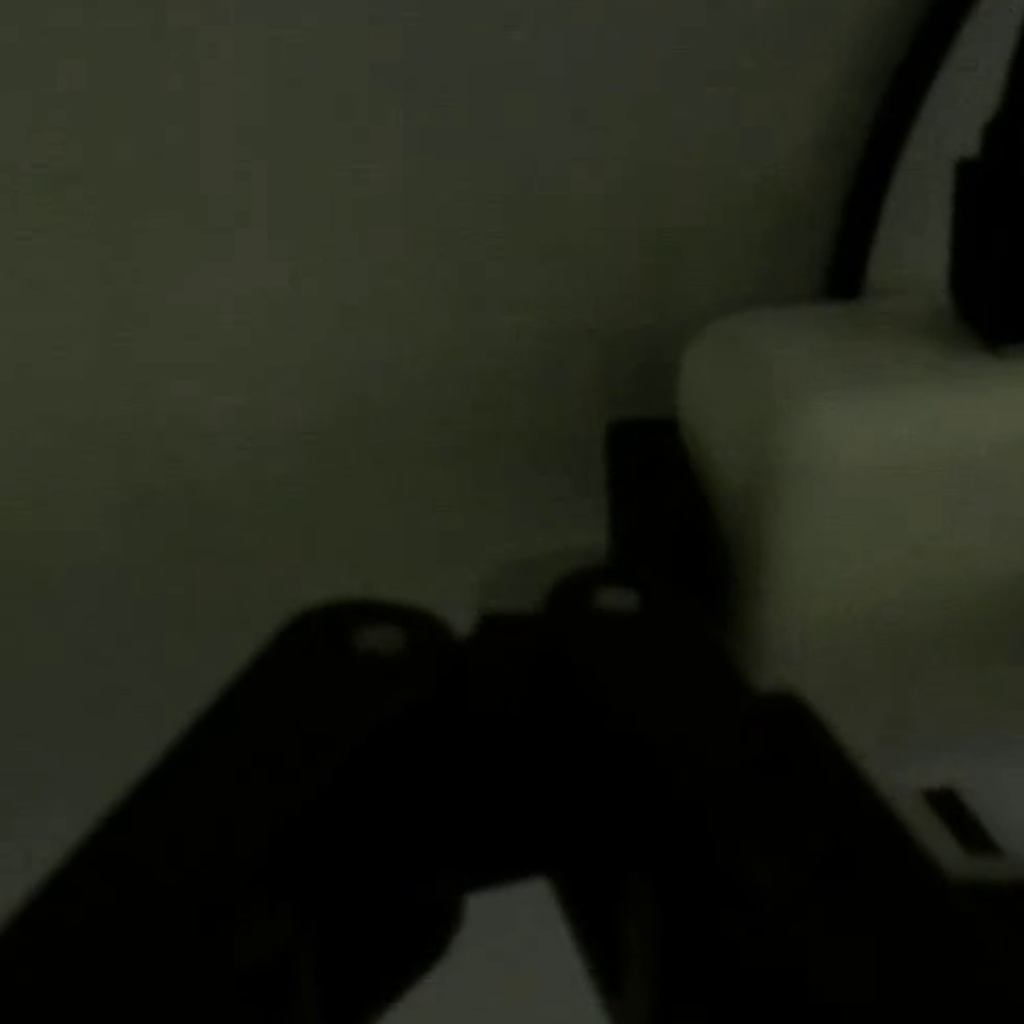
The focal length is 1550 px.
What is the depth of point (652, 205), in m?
0.160
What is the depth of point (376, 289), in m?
0.163
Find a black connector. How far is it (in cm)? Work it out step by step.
Location: (1008, 205)
Endpoints: (999, 349), (1013, 124)
Apparent span = sqrt((1013 - 999)**2 + (349 - 124)**2) = 225 px
Actual span ~ 2.2 cm
Distance = focal length * actual span / apparent span = 1550 * 2.2 / 225 = 15.2 cm
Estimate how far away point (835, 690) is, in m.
0.142
